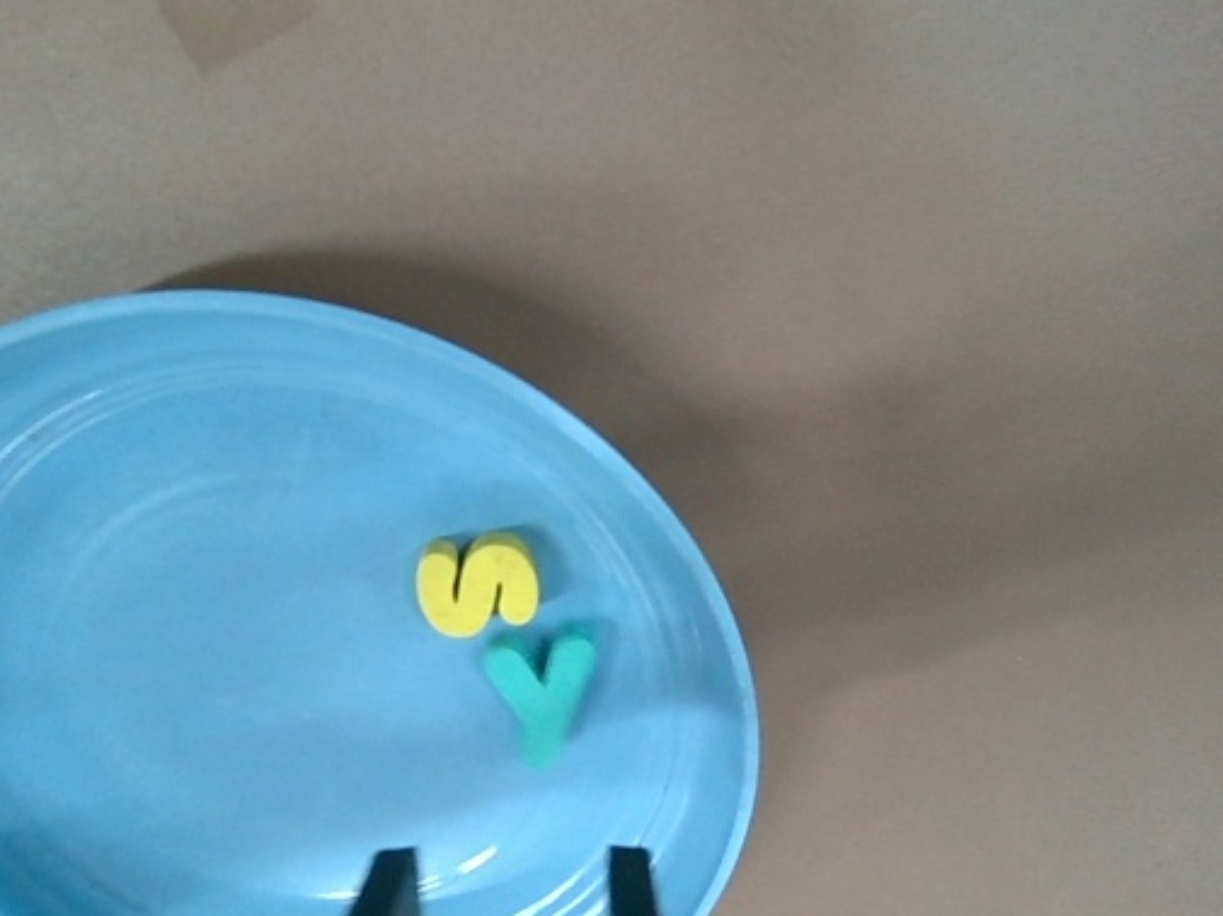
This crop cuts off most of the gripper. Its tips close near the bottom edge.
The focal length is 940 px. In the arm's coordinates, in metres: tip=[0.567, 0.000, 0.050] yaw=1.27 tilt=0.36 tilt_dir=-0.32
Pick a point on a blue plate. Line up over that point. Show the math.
Blue plate: at (124, 691)
Where the gripper would land: (526, 726)
Offset right in the picture ≈ -0.090 m
Offset up in the picture ≈ 0.009 m
Picture right, in the arm's axes = (cos(yaw), sin(yaw)) = (cos(1.27), sin(1.27)) = (0.296, 0.955)
Picture up, in the arm's axes = (-sin(yaw), cos(yaw)) = (-0.955, 0.296)
Move = offset right · picture right + offset up · picture up = -0.090 · (0.296, 0.955) + 0.009 · (-0.955, 0.296) = (-0.035, -0.083) m
Target = tip + move = (0.567, 0.000) + (-0.035, -0.083) = (0.532, -0.083) m
Distance to move = √((-0.035)² + (-0.083)²) = 0.090 m
Already lined up (within 0.02 m)? 0.090 ≥ 0.02, so no
